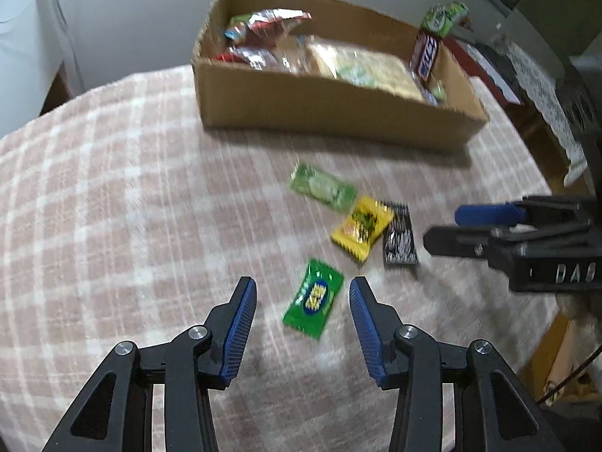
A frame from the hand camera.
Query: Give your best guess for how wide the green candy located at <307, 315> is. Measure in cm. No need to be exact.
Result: 2 centimetres.
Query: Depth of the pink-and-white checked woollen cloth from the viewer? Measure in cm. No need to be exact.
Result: 14 centimetres.
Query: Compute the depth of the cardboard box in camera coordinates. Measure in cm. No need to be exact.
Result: 15 centimetres.
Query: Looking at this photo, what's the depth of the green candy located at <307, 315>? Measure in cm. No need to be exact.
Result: 14 centimetres.
